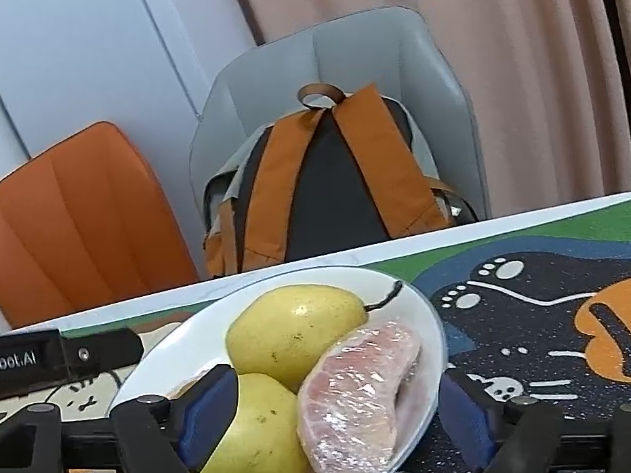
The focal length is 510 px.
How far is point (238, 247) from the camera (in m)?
0.671
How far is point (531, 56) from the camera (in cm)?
125.1
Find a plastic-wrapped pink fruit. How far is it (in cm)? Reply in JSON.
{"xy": [349, 395], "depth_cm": 21.4}
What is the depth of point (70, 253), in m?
1.015
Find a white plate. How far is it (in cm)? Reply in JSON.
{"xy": [191, 350], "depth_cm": 32.5}
